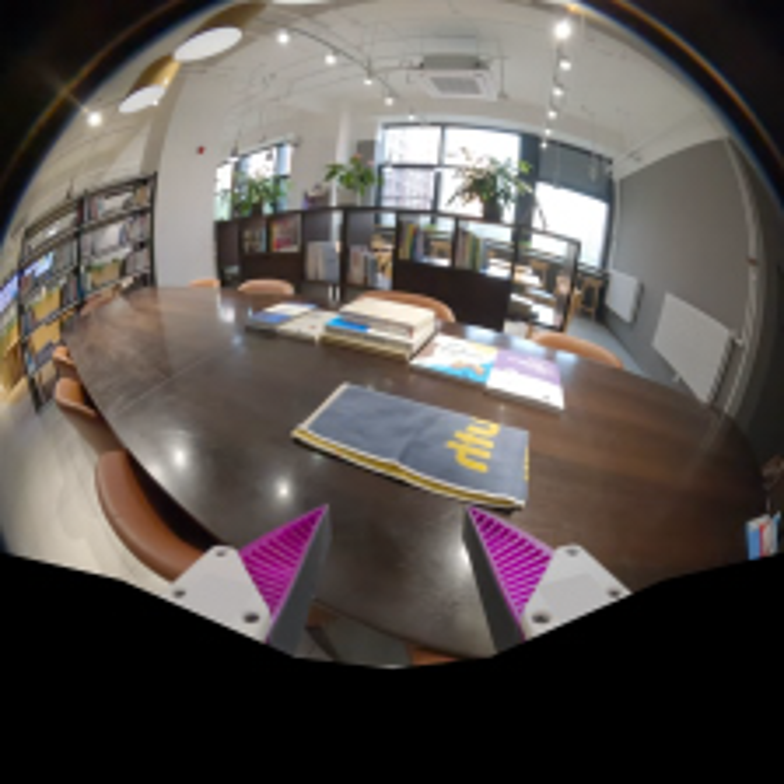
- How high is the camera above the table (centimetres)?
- About 32.8cm.
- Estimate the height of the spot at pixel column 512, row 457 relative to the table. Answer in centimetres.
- About 1.7cm.
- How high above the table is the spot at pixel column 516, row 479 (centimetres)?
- About 1.6cm.
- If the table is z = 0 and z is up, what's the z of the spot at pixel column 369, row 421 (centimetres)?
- About 1.6cm.
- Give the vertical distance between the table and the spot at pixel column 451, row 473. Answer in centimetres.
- About 1.6cm.
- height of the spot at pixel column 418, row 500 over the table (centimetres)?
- About 0.0cm.
